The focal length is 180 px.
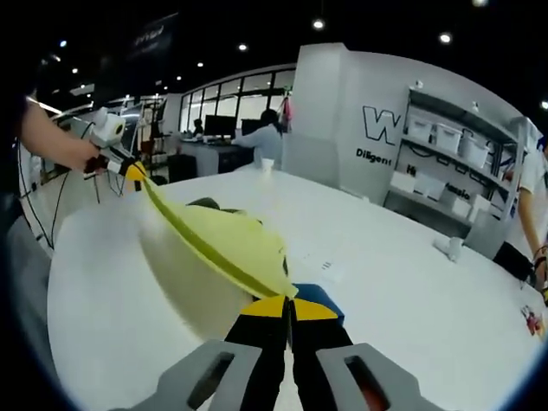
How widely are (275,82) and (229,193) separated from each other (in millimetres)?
3713

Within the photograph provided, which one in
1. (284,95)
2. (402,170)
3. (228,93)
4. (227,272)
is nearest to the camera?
(227,272)

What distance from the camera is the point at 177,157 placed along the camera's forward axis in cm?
247.7

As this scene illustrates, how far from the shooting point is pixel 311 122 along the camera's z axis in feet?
7.955

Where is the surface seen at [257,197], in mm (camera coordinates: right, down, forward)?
(-60, -29, 671)

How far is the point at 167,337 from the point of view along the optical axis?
171 millimetres

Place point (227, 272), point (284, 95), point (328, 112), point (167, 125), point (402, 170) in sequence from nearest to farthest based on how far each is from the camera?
point (227, 272) < point (402, 170) < point (328, 112) < point (284, 95) < point (167, 125)

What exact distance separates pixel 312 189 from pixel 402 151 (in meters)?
1.841

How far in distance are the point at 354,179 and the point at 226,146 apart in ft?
5.807

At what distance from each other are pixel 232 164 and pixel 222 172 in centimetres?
18.1

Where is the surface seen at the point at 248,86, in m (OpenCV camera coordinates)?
(-0.679, -2.956, 3.815)

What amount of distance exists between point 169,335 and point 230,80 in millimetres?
5425

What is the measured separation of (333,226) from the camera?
537mm

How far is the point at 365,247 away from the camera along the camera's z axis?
44.1 cm

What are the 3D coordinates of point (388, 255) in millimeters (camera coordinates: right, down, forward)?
(305, 133, 411)

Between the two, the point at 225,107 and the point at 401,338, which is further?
the point at 225,107

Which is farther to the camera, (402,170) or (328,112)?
(328,112)

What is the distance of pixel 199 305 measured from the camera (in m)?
0.231

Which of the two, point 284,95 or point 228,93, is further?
point 228,93

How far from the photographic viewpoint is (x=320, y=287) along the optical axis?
274 millimetres

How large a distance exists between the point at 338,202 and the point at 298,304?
706mm

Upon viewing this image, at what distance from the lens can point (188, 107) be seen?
5.558 m

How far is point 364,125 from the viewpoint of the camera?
2101mm
